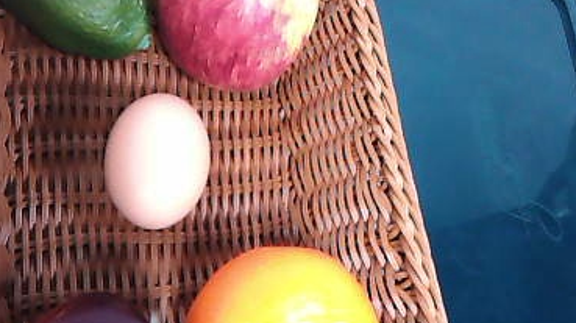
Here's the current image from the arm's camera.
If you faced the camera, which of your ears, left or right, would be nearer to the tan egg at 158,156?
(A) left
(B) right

B

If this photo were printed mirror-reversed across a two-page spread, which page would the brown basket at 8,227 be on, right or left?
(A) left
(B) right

B

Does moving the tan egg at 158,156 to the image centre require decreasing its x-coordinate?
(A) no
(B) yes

A

